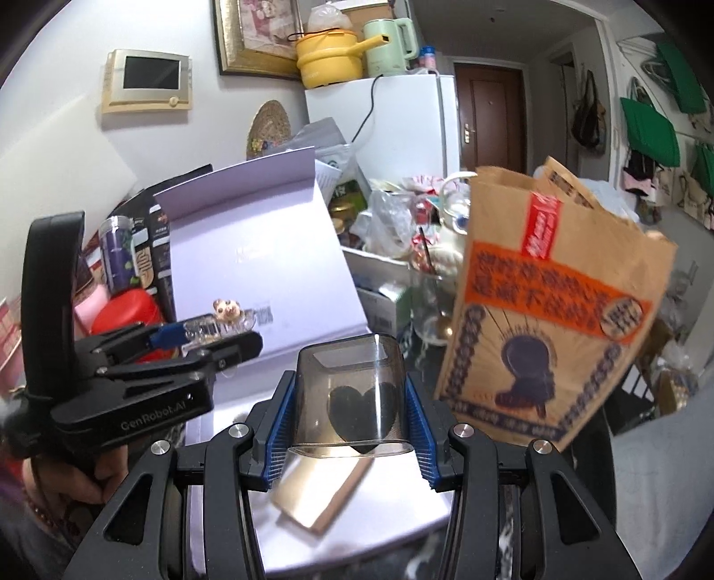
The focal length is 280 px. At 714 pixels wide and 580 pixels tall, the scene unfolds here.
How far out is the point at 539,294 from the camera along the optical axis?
0.468ft

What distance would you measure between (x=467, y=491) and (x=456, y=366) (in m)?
0.17

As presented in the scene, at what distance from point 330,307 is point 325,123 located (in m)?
0.35

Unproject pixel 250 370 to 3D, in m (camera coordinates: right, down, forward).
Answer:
(-0.116, 0.075, 0.293)

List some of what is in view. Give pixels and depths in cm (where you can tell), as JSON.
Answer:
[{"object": "brown paper bag", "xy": [549, 312], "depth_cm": 14.4}, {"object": "smoky clear cup", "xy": [353, 402]}, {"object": "dish", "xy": [219, 330]}, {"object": "flat tan card", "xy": [321, 491], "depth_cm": 18.2}]

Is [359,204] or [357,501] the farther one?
[359,204]

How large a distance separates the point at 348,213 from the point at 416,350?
288 millimetres

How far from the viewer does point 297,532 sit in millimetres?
179

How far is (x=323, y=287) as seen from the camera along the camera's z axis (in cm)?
32.0

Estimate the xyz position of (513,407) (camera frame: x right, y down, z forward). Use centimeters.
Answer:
(14.0, 8.9, 19.6)

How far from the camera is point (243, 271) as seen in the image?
1.025 ft

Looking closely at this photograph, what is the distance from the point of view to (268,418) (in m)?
0.08

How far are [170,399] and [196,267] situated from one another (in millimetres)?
259

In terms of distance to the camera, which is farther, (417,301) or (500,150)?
(500,150)

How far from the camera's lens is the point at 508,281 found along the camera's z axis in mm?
151

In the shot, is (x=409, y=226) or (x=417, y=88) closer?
(x=409, y=226)

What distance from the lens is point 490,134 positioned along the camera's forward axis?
8.861 ft

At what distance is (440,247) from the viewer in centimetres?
37.3
